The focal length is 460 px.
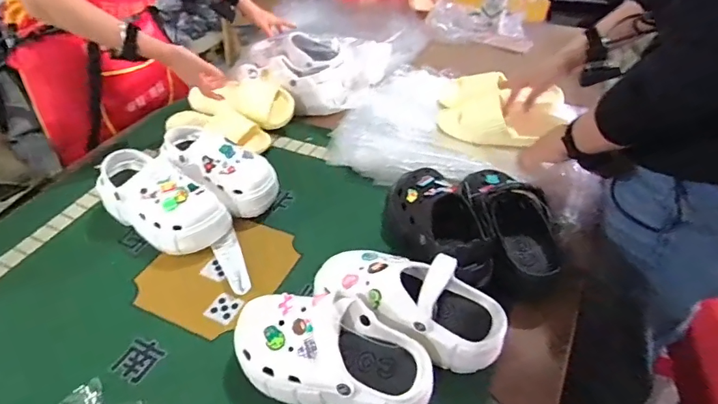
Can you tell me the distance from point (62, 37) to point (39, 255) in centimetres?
44.5

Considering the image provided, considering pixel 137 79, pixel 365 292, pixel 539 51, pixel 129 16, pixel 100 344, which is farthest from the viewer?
pixel 539 51

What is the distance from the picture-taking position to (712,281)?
0.63 metres

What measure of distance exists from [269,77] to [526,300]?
72.7 centimetres

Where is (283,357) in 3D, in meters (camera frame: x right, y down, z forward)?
(-0.089, 0.182, 0.535)

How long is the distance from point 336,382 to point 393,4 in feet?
3.93

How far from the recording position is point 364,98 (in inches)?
39.67

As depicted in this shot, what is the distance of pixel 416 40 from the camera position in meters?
1.27

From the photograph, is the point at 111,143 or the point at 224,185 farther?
the point at 111,143

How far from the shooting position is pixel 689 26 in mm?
628

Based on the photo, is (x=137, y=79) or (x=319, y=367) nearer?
(x=319, y=367)

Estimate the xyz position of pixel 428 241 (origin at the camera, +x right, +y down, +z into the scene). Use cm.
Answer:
(9.7, 5.5, 63.6)

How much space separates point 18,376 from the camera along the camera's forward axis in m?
0.60

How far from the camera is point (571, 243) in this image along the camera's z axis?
0.74 metres

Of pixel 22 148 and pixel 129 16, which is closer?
pixel 129 16

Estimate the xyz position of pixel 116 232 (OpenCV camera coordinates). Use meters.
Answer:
(-0.416, 0.052, 0.780)

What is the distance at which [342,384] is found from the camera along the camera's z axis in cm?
49.7

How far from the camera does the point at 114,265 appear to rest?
732 mm

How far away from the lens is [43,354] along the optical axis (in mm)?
626

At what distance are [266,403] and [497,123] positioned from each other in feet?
2.08

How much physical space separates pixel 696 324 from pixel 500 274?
0.44 m

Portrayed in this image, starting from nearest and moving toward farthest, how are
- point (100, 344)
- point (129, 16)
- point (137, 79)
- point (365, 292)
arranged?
point (365, 292)
point (100, 344)
point (129, 16)
point (137, 79)

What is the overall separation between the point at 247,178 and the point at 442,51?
705mm
